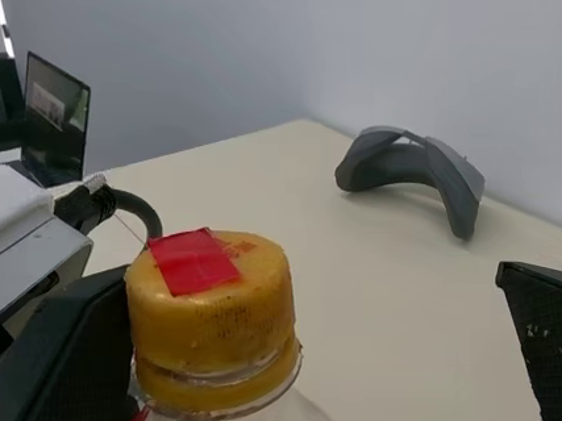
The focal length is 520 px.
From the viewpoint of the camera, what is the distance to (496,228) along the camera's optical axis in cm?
57.1

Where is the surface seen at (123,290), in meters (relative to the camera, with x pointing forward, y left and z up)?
(0.087, 0.027, -0.013)

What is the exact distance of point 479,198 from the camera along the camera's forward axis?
52.4 cm

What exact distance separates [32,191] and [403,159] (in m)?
0.521

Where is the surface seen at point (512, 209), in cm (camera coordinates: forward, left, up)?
(60.8, -27.0, 0.0)

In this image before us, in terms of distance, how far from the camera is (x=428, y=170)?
0.542m

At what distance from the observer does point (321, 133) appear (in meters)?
0.815

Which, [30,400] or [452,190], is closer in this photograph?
[30,400]

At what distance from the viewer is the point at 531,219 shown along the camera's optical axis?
589 mm

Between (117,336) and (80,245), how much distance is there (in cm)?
4.3

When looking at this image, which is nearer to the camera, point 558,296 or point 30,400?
point 30,400

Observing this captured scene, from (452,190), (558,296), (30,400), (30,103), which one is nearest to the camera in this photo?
(30,400)

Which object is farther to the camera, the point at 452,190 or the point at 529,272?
the point at 452,190

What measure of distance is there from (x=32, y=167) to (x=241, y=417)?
0.954 m

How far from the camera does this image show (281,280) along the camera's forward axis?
82 mm

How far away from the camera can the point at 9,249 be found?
0.109 meters

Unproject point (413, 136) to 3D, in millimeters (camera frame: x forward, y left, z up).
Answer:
(561, -143, 79)

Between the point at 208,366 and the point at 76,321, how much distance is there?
2.0cm

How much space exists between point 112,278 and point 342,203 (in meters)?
0.544

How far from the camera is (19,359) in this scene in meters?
0.065

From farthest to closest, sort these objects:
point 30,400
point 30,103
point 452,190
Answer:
point 30,103 > point 452,190 > point 30,400

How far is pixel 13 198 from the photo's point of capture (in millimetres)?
116

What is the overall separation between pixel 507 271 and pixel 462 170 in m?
0.441
